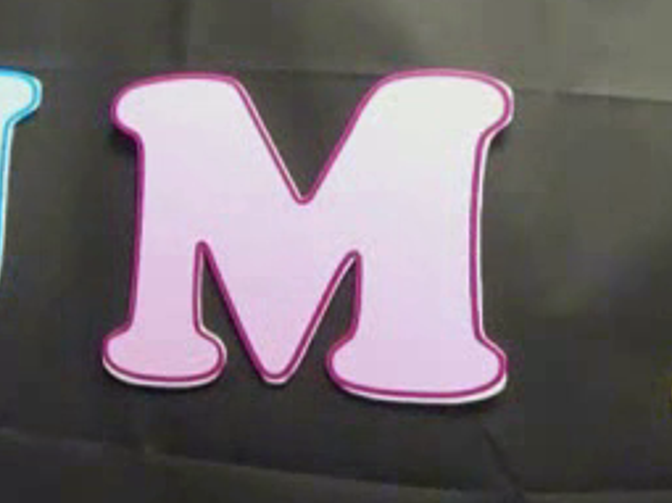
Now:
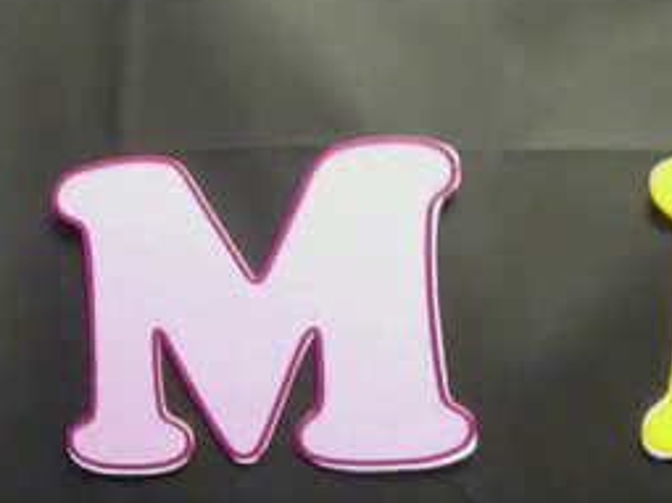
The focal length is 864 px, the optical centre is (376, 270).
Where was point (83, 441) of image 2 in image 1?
[116, 350]
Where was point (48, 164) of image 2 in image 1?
[111, 77]
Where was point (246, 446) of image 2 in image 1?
[276, 366]
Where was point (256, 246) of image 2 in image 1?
[306, 167]
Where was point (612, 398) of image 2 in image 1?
[647, 351]
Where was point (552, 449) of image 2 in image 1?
[581, 396]
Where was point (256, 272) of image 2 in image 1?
[304, 193]
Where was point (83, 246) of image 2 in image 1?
[137, 157]
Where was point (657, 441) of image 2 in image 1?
out of view
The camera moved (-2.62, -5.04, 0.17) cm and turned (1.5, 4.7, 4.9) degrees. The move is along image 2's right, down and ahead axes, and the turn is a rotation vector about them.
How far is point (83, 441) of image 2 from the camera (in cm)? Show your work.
Match in image 1: (116, 350)
Lens distortion: too large to triangulate
Depth by eye: about 73.3 cm
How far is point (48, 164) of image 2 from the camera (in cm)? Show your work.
Match in image 1: (111, 77)
Lens distortion: too large to triangulate
Depth by eye: about 74.9 cm
